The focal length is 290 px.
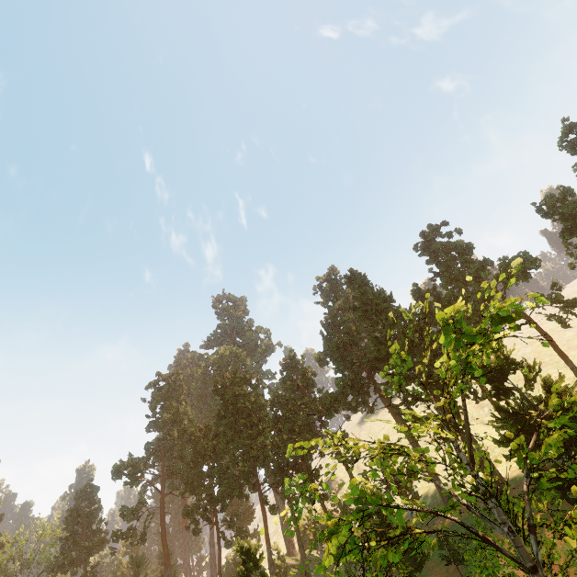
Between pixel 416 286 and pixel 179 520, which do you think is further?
pixel 179 520

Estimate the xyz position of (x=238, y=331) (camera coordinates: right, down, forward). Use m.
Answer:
(-13.58, 11.75, 79.38)

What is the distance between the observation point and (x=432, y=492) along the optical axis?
43527 mm

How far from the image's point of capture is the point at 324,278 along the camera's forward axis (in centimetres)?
6279

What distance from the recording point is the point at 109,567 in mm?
67247

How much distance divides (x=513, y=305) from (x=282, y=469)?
41.1 m

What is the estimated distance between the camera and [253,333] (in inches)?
2790

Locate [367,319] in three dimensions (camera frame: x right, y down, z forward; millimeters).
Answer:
(12048, 4864, 45241)

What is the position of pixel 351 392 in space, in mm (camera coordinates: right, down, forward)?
(9158, 15361, 43002)

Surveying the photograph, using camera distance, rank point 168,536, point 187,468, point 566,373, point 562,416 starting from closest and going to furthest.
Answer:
1. point 562,416
2. point 187,468
3. point 566,373
4. point 168,536

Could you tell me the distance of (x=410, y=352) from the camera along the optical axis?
1519 inches

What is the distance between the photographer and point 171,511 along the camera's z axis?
239 feet

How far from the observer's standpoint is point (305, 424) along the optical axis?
137 ft

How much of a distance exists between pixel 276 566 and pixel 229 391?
78.8ft

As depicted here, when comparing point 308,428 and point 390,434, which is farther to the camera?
point 390,434

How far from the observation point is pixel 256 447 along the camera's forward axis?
3987 centimetres

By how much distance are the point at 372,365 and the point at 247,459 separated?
69.6ft

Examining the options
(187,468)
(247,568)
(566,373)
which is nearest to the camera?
(247,568)

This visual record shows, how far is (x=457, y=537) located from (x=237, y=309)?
57.3 meters

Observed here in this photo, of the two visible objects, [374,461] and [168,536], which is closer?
[374,461]

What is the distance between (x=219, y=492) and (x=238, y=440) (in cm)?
765

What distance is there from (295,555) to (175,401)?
30651 mm

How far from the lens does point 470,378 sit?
31.1 feet
